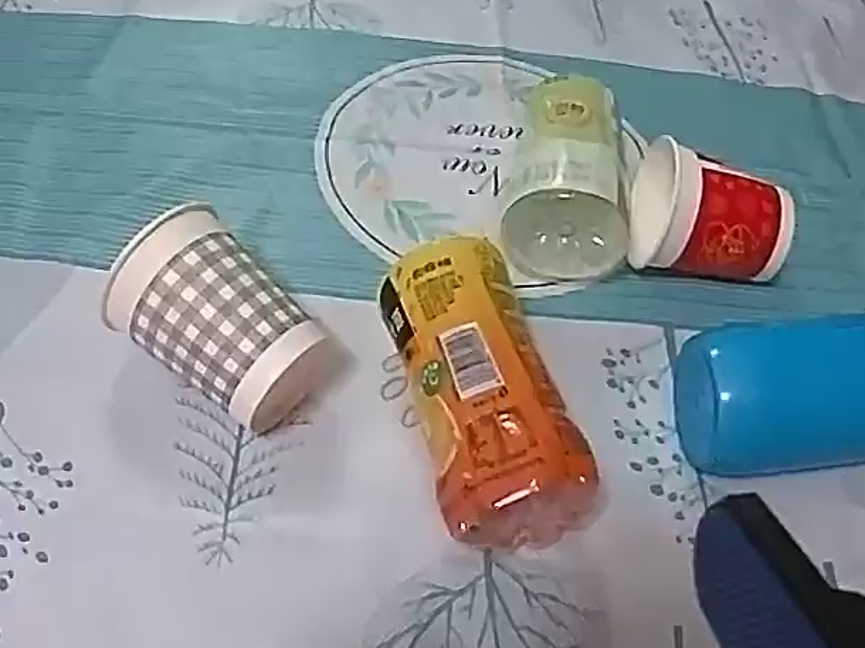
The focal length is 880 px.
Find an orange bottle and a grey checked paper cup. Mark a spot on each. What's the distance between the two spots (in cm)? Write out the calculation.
Orange bottle: pixel (487, 410), depth ≈ 33.7 cm
Grey checked paper cup: pixel (217, 318), depth ≈ 36.6 cm
Gap across the image ≈ 11.5 cm
Depth gap = 36.6 − 33.7 = 2.9 cm
Straight-line distance = √(gap across the image² + depth gap²) = √(11.5² + 2.9²) = 11.9 cm
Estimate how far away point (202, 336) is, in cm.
36.5
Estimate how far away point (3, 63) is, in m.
0.58
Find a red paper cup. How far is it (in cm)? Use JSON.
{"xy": [713, 219], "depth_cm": 42.5}
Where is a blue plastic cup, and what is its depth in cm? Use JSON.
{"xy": [791, 396], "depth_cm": 35.6}
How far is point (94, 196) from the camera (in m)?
0.49
